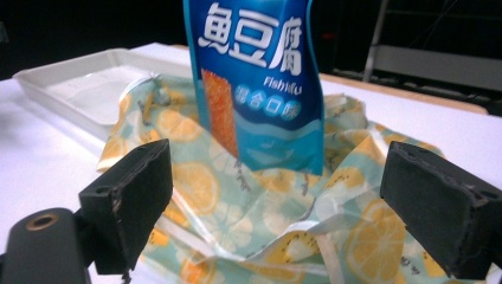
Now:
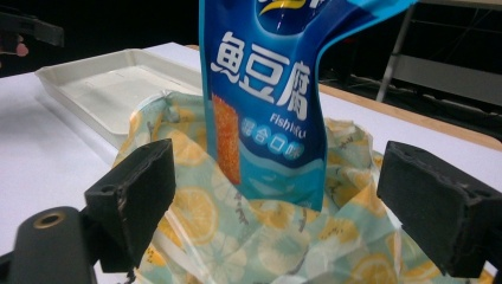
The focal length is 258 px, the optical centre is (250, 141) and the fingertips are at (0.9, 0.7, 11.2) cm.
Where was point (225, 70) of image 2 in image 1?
[213, 43]
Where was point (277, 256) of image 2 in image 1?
[283, 219]
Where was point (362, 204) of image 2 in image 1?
[365, 152]
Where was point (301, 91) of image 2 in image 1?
[293, 46]
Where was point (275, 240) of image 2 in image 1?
[279, 204]
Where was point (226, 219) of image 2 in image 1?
[228, 188]
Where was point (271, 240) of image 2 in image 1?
[276, 204]
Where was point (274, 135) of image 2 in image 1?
[269, 98]
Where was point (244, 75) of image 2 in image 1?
[234, 42]
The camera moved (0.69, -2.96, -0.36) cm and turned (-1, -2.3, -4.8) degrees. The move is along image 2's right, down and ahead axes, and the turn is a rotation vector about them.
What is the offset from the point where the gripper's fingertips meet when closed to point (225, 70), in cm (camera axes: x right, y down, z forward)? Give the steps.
In image 1: (213, 43)
Lens distortion: small
Corrected for the turn = (213, 43) rotated by (1, 2.3, 4.8) degrees = (232, 36)
Shift in y = 36 - 70 = -34 px
Pixels from centre = 36 - 141 = -105 px
Depth = (focal length * move down - pixels from centre * move ahead) / shift = (258 * (-2.96) - (-105) * (-0.36)) / (-34) = (-763.68 - 37.8) / (-34) = -801.48 / (-34) = 23.6 cm
Right of the camera = (x - centre x) * depth / focal length = (225 - 250) * 23.6 / 258 = -2.3 cm
Down from the camera = (y - centre y) * depth / focal length = (70 - 141) * 23.6 / 258 = -6.5 cm
Offset = (right, down, depth) - fingertips = (-2.3, -6.5, 23.6) - (0.9, 0.7, 11.2) = (-3.2, -7.2, 12.4) cm
Would closing now pinch that exact spot? no
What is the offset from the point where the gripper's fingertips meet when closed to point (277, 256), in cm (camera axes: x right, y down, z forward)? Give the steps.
In image 1: (283, 219)
Lens distortion: small
Corrected for the turn = (283, 219) rotated by (1, 2.3, 4.8) degrees = (287, 217)
Shift in y = 217 - 256 = -39 px
Pixels from centre = 217 - 141 = 76 px
Depth = (focal length * move down - pixels from centre * move ahead) / shift = (258 * (-2.96) - 76 * (-0.36)) / (-39) = (-763.68 - (-27.36)) / (-39) = -736.32 / (-39) = 18.9 cm
Right of the camera = (x - centre x) * depth / focal length = (277 - 250) * 18.9 / 258 = 2.0 cm
Down from the camera = (y - centre y) * depth / focal length = (256 - 141) * 18.9 / 258 = 8.4 cm
Offset = (right, down, depth) - fingertips = (2.0, 8.4, 18.9) - (0.9, 0.7, 11.2) = (1.1, 7.7, 7.7) cm
Would closing now pinch that exact spot? no
